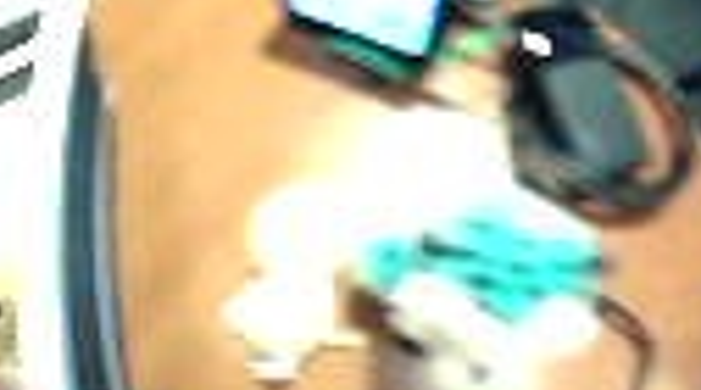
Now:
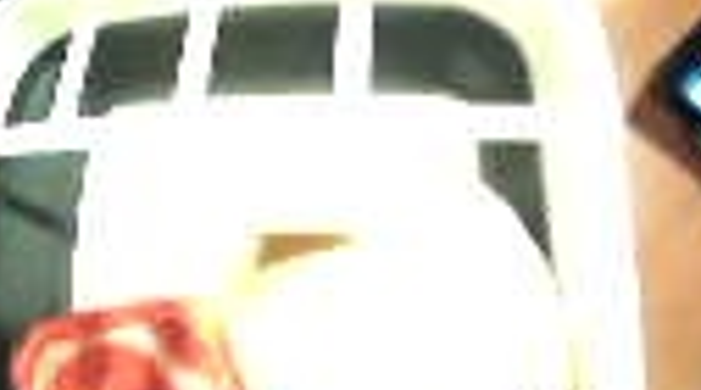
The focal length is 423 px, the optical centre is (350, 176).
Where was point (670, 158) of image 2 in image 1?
[301, 70]
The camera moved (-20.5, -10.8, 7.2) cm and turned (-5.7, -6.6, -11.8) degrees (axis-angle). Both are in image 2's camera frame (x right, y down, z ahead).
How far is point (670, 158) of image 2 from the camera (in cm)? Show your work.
Same point in image 1: (301, 70)
Lens distortion: too large to triangulate
Depth by eye: about 24.9 cm
